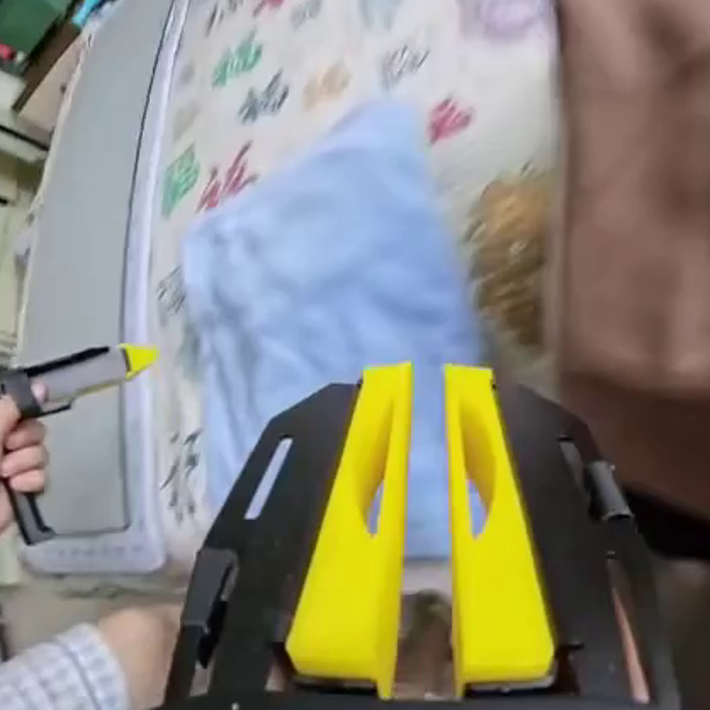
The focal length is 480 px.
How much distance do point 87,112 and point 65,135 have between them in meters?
0.131

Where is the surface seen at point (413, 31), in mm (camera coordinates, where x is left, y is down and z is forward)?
(-50, -344, 444)

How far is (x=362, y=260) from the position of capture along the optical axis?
33.6 cm

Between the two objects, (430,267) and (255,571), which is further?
(430,267)

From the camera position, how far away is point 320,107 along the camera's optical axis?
0.493 meters

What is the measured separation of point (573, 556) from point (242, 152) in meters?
0.595

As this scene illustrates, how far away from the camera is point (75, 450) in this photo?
2.144 ft

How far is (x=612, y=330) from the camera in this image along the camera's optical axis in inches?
6.89

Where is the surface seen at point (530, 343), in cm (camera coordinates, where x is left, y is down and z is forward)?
(-12.1, -0.9, 31.7)

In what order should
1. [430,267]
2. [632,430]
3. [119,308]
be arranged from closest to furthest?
[632,430], [430,267], [119,308]

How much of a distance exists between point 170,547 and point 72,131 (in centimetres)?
106.0

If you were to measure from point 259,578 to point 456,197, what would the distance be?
14.04 inches

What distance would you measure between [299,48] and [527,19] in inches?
11.79

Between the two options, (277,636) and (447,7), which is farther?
(447,7)

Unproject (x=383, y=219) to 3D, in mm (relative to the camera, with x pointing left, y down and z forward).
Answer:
(-18, -95, 330)

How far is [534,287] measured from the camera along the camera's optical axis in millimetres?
324

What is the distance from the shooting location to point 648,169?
0.167 metres

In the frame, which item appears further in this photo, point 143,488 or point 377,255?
point 143,488

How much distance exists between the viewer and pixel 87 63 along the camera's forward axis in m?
1.171

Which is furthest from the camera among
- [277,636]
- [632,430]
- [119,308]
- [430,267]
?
[119,308]

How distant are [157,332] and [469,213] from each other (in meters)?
0.414

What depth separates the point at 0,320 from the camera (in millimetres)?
2156

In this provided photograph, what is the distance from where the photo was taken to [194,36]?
0.760 metres
